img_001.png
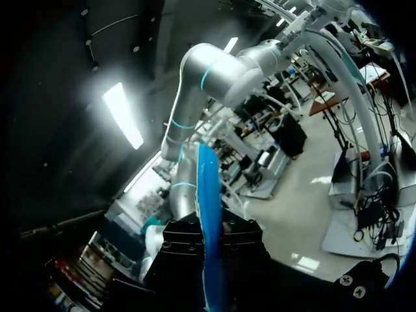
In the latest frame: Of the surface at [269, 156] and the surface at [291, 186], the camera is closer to the surface at [291, 186].
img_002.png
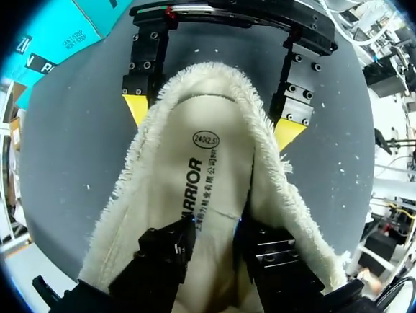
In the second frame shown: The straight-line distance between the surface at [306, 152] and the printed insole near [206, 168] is 0.09 metres.
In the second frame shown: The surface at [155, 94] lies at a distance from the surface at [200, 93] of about 0.03 metres.
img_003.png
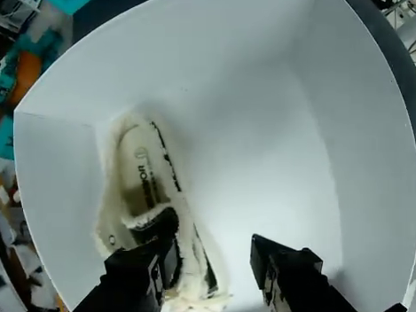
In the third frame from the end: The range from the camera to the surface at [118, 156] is 3.74 metres.
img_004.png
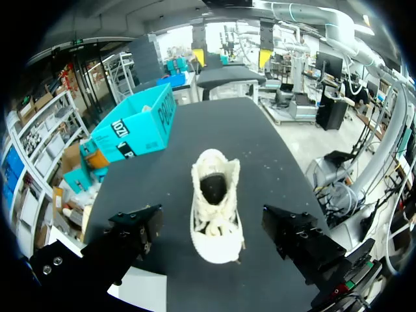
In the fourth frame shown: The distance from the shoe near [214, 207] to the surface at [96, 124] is 2.64 metres.
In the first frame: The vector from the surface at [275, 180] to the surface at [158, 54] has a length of 2.70 metres.
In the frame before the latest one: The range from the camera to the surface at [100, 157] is 0.23 metres.
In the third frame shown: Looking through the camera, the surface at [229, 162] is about 0.21 metres away.
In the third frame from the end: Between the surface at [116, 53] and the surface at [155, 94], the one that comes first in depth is the surface at [155, 94].
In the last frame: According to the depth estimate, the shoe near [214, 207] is 0.21 metres from the camera.
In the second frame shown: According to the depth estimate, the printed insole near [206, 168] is 0.10 metres from the camera.
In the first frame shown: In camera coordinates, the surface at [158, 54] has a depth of 1.68 metres.
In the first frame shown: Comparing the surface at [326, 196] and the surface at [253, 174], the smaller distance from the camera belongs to the surface at [326, 196].
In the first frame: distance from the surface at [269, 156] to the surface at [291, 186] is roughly 0.53 metres
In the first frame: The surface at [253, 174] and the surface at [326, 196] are 1.32 metres apart.
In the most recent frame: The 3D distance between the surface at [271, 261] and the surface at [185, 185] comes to 0.28 metres.
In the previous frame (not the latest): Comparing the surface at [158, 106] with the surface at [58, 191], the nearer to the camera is the surface at [58, 191].
